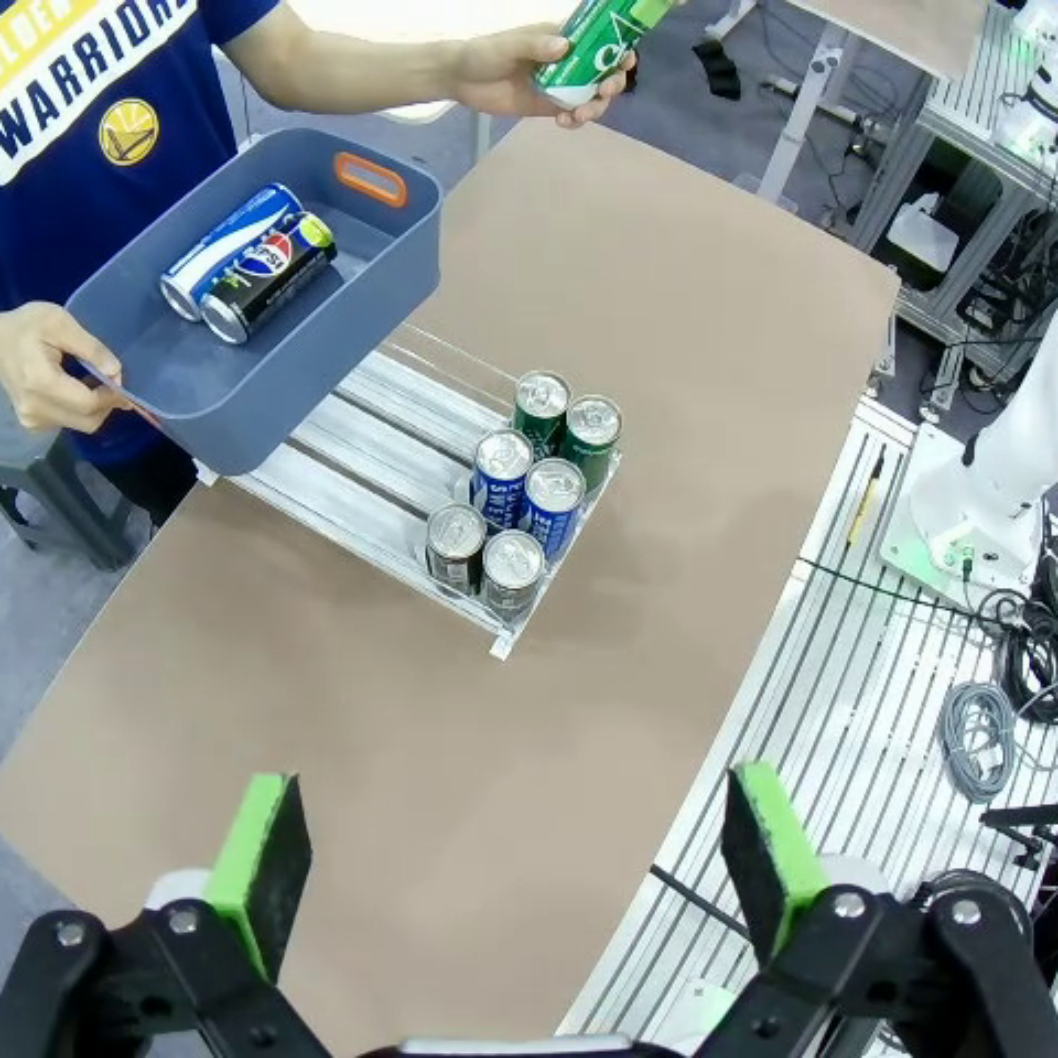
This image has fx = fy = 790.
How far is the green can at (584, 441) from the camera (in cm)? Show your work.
Real size ≈ 4.7 cm
Edges: (564, 438), (616, 448)
Apparent size = √((616 - 564)² + (448 - 438)²) = 53 px
Distance from the camera = focal length × real size / apparent size = 790 × 4.7 / 53 = 70.1 cm
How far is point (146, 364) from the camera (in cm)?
60.0
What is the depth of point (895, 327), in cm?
208.8
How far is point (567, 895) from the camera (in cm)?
67.6
